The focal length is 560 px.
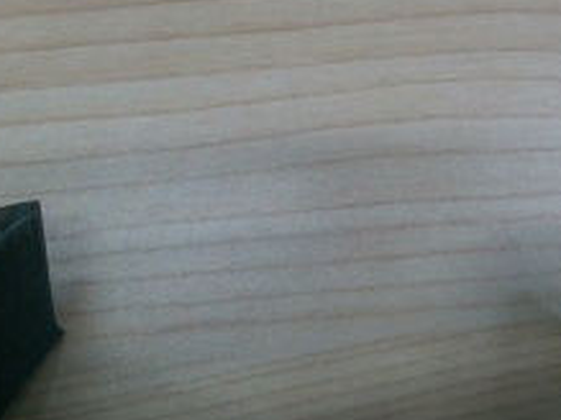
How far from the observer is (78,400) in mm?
92

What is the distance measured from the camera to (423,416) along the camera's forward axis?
9.3 cm

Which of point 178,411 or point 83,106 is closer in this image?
point 178,411

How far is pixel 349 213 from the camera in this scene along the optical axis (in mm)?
108

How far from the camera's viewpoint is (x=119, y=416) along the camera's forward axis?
0.298 feet

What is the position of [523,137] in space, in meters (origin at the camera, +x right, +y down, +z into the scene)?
(0.050, -0.015, 0.116)

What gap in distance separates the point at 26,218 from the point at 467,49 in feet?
0.323

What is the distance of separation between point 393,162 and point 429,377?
42 mm

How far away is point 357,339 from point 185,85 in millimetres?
63

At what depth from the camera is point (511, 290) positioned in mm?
103

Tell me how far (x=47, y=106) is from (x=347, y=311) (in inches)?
2.94

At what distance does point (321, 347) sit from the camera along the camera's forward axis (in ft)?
0.318

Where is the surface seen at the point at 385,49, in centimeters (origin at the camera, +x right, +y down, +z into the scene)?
(2.3, -3.6, 12.5)

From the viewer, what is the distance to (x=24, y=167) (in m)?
0.109

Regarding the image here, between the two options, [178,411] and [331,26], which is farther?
[331,26]

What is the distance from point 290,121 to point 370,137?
0.017m

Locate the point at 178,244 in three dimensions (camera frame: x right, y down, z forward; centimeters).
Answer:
(-1.9, 0.6, 10.4)

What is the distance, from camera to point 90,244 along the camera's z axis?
103 millimetres

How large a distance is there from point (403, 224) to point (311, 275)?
21mm

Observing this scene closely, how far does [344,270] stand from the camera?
0.103 meters
